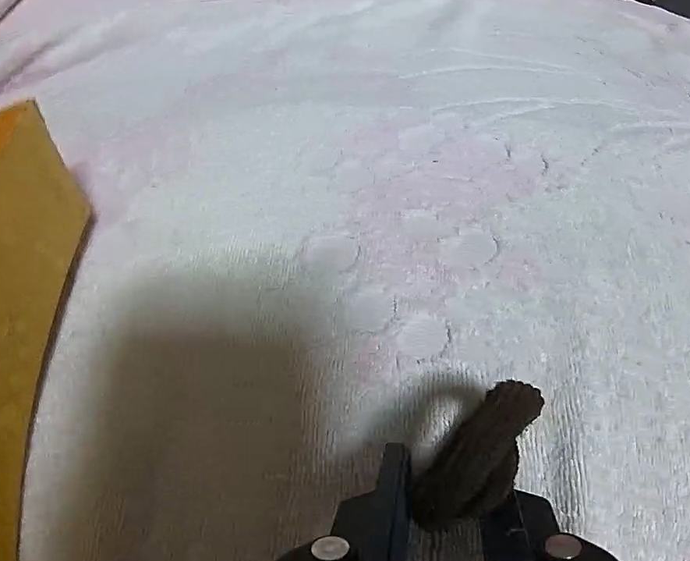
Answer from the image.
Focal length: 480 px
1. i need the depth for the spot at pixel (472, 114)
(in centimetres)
22.2
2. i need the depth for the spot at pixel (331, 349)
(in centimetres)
14.7
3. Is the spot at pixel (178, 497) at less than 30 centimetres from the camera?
yes
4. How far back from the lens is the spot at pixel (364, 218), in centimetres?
18.1
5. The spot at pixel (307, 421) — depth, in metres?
0.132
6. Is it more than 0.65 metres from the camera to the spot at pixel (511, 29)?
no
